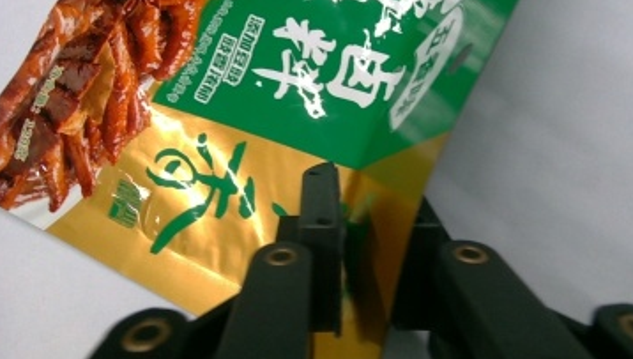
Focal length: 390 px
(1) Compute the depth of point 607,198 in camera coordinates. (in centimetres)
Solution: Looks like 10.1cm.
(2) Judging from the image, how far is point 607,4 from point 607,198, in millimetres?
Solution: It comes to 64mm.
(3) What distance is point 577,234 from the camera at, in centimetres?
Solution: About 10.1cm from the camera.
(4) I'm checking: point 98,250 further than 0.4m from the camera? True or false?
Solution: False.
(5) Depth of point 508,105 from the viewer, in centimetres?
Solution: 11.7cm, roughly.
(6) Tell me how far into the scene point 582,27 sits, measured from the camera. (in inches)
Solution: Close to 4.6in.
